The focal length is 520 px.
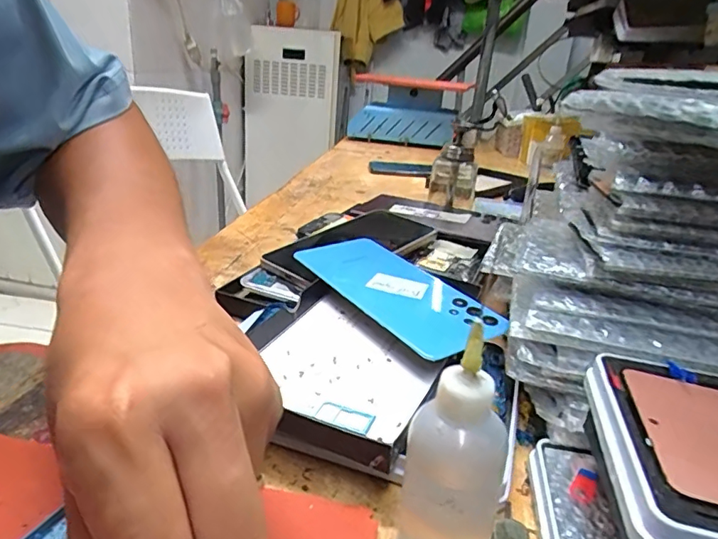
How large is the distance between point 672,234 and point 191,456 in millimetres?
229

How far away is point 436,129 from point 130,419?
3.395 ft

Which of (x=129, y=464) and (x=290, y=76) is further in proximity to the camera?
(x=290, y=76)

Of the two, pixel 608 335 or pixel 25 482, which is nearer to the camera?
pixel 25 482

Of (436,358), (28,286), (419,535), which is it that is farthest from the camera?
(28,286)

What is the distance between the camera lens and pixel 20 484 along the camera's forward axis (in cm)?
22.4

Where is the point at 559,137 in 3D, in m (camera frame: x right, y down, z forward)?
(0.371, -0.243, 0.957)

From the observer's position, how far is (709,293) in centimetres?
24.5

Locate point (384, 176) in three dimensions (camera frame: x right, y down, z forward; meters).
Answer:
(0.042, -0.151, 0.847)

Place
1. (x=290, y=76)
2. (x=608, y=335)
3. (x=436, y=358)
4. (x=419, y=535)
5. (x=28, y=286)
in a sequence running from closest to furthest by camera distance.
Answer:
(x=419, y=535), (x=608, y=335), (x=436, y=358), (x=28, y=286), (x=290, y=76)

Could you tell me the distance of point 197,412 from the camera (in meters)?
0.15

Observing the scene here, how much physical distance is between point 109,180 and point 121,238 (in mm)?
69

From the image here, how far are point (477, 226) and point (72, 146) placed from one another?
1.184 ft

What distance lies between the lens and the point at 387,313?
320 mm

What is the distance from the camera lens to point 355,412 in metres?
0.26

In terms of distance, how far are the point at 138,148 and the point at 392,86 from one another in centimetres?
85.7

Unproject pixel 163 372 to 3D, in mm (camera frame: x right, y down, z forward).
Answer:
(-56, 29, 149)

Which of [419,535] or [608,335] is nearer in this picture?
[419,535]

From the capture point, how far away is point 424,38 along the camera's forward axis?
2.04 meters

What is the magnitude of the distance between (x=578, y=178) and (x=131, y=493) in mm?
318

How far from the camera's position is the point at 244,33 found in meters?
1.65

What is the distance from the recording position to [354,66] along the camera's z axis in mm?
2035

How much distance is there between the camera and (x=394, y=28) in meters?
2.00
